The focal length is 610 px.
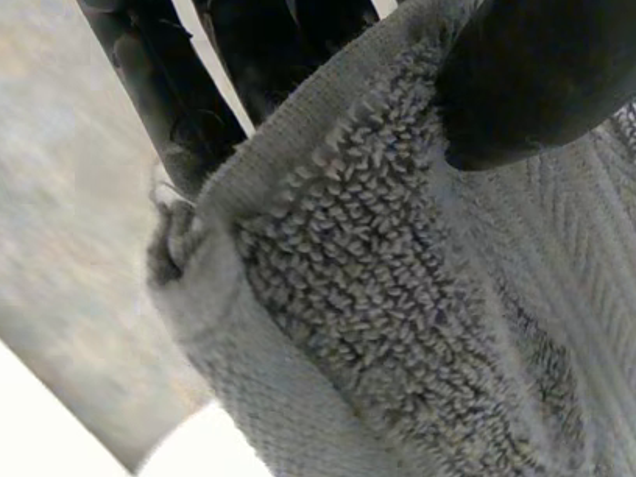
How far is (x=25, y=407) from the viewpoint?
0.603 metres

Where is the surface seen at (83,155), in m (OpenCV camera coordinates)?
(-0.233, -0.085, 0.637)

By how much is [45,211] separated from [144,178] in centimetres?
9.8

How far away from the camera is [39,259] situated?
25.51 inches

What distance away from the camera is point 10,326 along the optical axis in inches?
25.78

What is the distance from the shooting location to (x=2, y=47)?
23.81 inches

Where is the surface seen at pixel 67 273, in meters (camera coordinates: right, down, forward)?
(-0.251, 0.034, 0.656)

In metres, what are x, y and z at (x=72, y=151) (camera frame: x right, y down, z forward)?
(-0.242, -0.087, 0.634)

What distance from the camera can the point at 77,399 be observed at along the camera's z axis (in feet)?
2.235

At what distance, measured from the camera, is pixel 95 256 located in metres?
0.658

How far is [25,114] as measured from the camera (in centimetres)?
62.0

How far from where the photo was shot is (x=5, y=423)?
22.35 inches

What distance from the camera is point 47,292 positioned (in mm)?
656
